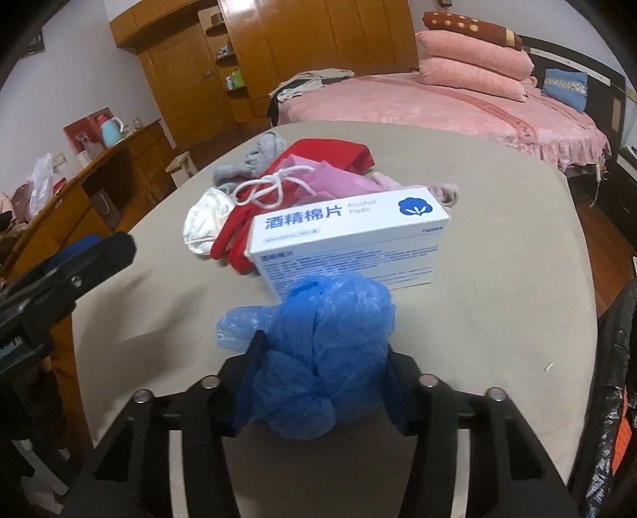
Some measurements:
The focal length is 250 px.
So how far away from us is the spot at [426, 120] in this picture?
0.496 m.
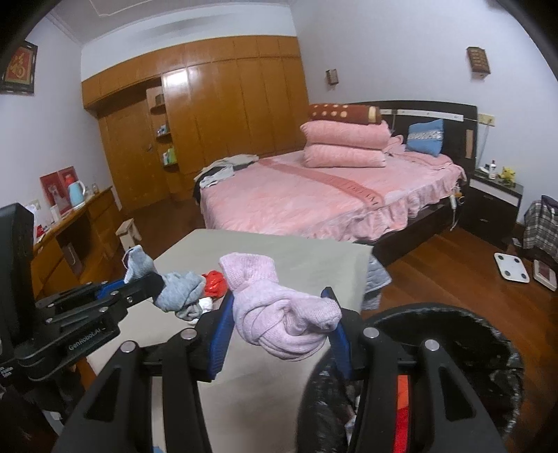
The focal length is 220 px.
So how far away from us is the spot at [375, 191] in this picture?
0.970 m.
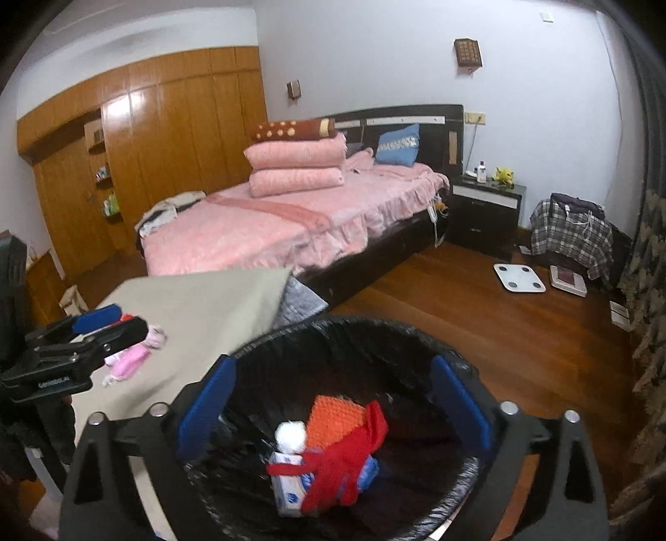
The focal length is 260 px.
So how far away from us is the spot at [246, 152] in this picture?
1.358 m.
